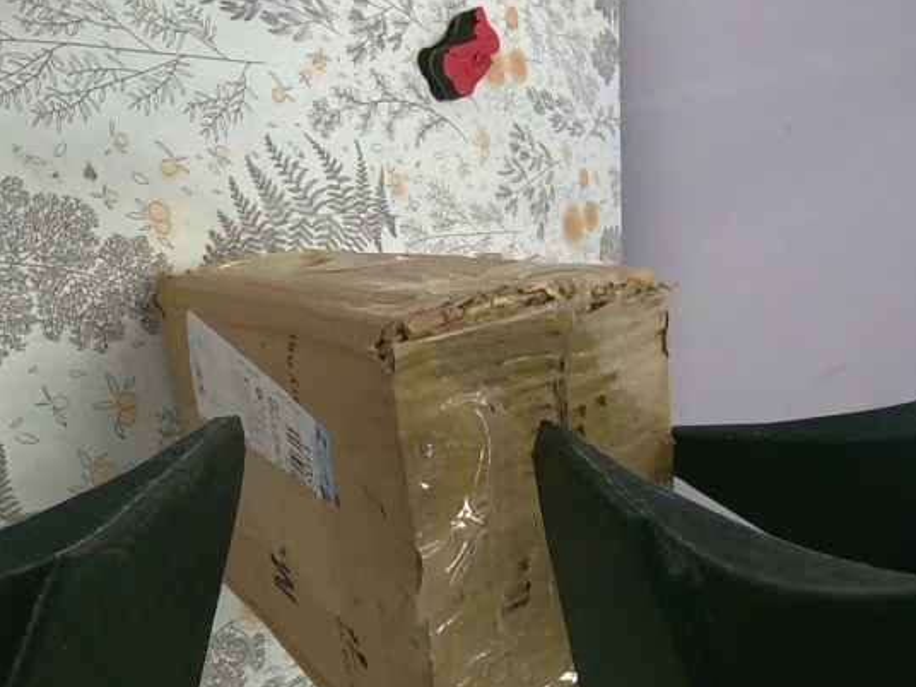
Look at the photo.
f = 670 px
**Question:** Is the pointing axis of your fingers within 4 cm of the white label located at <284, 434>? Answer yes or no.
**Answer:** no

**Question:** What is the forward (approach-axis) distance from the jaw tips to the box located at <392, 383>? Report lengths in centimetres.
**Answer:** Around 1.2 cm to go.

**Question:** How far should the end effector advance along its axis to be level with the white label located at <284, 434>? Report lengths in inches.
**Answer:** It's 1.4 in.

